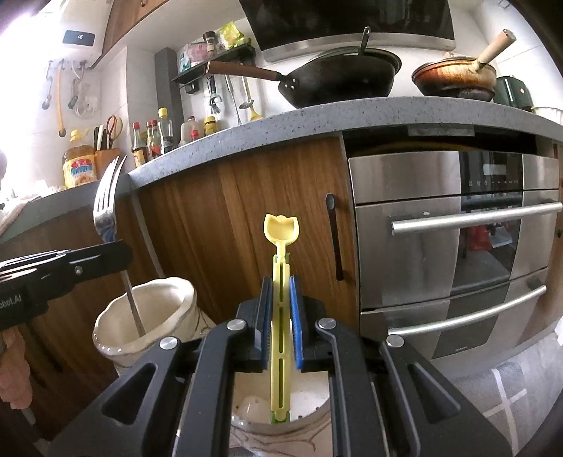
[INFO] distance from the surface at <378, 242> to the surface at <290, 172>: 19 cm
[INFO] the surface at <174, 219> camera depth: 43 cm
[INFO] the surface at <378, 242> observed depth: 34 cm
